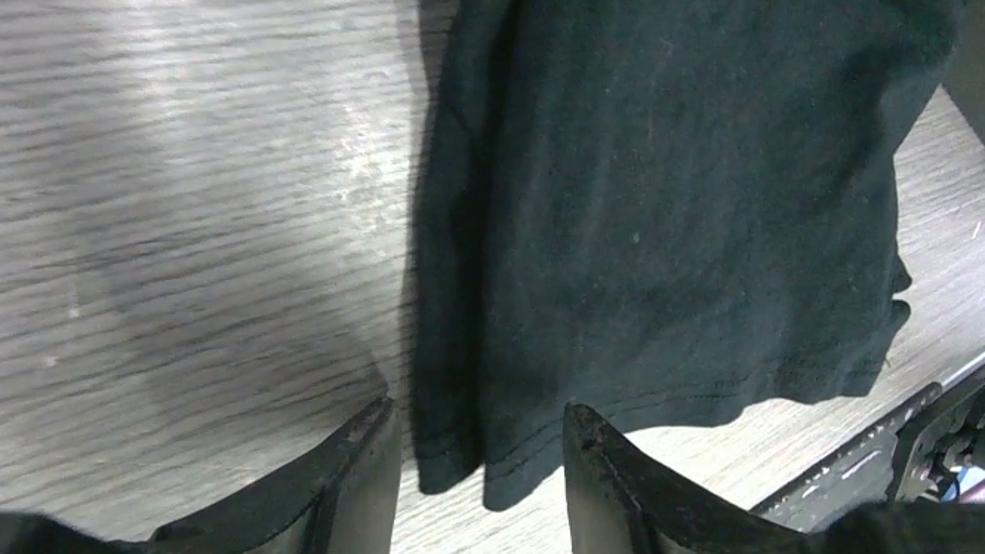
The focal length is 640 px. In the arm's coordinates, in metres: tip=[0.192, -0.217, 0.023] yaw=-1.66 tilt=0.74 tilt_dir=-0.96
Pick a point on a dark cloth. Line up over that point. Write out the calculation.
Dark cloth: pixel (661, 277)
Going straight down, the gripper lands at: (451, 391)
Gap right in the picture ~ 0.064 m
Gap up in the picture ~ 0.019 m
Picture right, in the arm's axes = (cos(yaw), sin(yaw)) = (cos(-1.66), sin(-1.66)) = (-0.089, -0.996)
Picture up, in the arm's axes = (-sin(yaw), cos(yaw)) = (0.996, -0.089)
Move = gap right * picture right + gap up * picture up = 0.064 * (-0.089, -0.996) + 0.019 * (0.996, -0.089) = (0.013, -0.065) m
Goal = tip + move = (0.192, -0.217) + (0.013, -0.065) = (0.205, -0.282) m
Distance to move = sqrt(0.013**2 + (-0.065)**2) = 0.066 m
Lined up before moving (within 0.02 m)? 0.066 >= 0.02, so no
